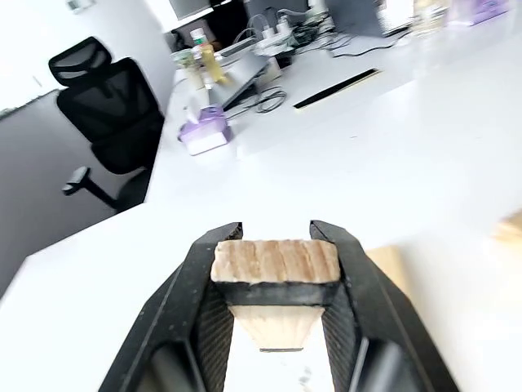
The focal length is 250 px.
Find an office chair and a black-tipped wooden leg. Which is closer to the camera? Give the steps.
Office chair: pixel (123, 107), depth ≈ 140.5 cm
Black-tipped wooden leg: pixel (276, 270), depth ≈ 6.3 cm
Compare the depths: 6.3 < 140.5
Answer: black-tipped wooden leg
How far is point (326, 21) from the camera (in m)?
1.058
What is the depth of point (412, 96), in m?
0.447
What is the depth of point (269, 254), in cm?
6.6
